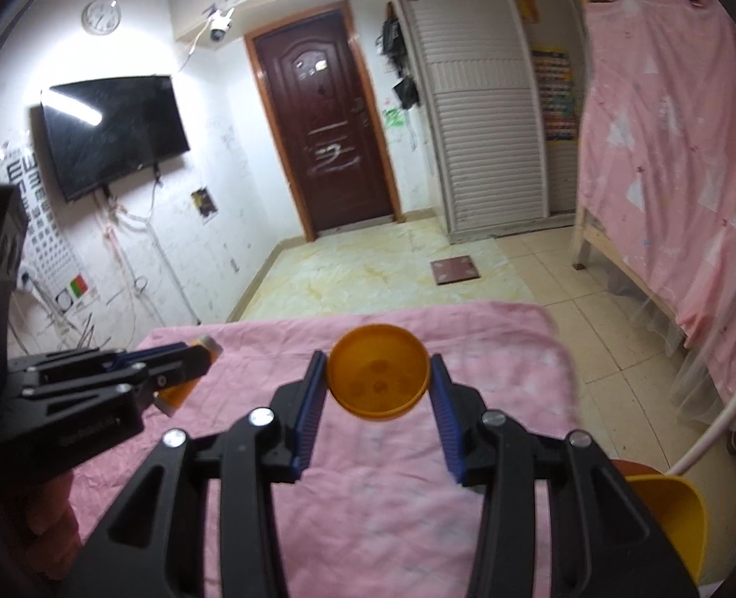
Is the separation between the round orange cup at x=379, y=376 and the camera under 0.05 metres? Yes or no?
no
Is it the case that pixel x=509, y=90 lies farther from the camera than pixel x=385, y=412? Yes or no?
yes
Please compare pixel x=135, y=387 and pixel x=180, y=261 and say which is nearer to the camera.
pixel x=135, y=387
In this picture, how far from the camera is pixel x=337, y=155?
2.34 metres
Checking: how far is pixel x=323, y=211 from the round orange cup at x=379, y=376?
2.65 metres
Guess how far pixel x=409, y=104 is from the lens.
1.56 metres
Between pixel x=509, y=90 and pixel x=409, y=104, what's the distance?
0.66 metres
